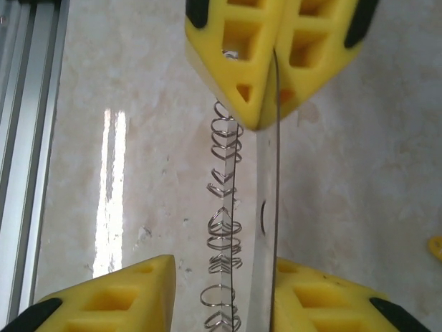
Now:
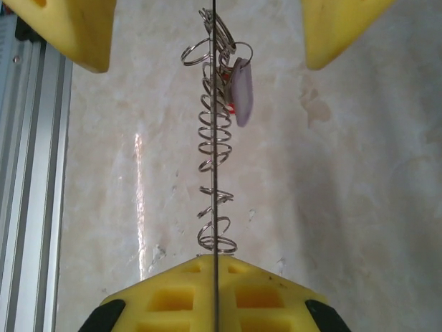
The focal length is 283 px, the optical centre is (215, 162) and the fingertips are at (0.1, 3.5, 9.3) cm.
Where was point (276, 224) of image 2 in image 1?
[260, 215]
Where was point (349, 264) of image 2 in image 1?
[322, 256]
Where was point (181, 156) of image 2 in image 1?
[173, 141]
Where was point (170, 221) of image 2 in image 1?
[157, 203]
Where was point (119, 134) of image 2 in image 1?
[111, 113]
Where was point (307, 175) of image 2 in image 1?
[292, 171]
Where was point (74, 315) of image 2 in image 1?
[53, 288]
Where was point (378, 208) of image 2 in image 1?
[353, 207]
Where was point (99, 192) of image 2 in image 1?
[87, 169]
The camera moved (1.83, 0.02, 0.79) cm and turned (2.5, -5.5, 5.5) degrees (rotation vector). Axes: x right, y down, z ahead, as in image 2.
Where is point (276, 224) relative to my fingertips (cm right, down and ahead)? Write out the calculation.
Same point in image 1: (260, 215)
Lens distortion: small, but the shift is too small to rely on once the turn is undone
Estimated depth ≈ 26.3 cm
Right of the camera = (x - centre x) · depth / focal length = (276 - 215) · 26.3 / 283 = 5.7 cm
Down from the camera = (y - centre y) · depth / focal length = (224 - 162) · 26.3 / 283 = 5.8 cm
From the fingertips = (right, down, depth) - fingertips = (5.7, 5.8, 26.3) - (0.1, 3.5, 9.3) = (5.6, 2.3, 17.0) cm
Is that point where the fingertips would close? no
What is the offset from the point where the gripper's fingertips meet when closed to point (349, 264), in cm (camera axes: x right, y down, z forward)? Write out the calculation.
Same point in image 1: (322, 256)
Lens distortion: small
Without the rotation = (322, 256) rotated by (-2.5, 5.5, -5.5) degrees = (366, 262)
Disparity in x = 366 - 349 = 17 px
Pixels from centre = 366 - 215 = 151 px
Depth = (focal length · move right - pixels from centre · move ahead) / disparity = (283 · 1.83 - 151 · 0.79) / 17 = (517.89 - 119.29) / 17 = 398.6 / 17 = 23.4 cm
Right of the camera ≈ 11.3 cm
Down from the camera ≈ 8.6 cm
From the fingertips = (right, down, depth) - fingertips = (11.3, 8.6, 23.4) - (0.1, 3.5, 9.3) = (11.2, 5.1, 14.1) cm
Is that point where the fingertips would close? no
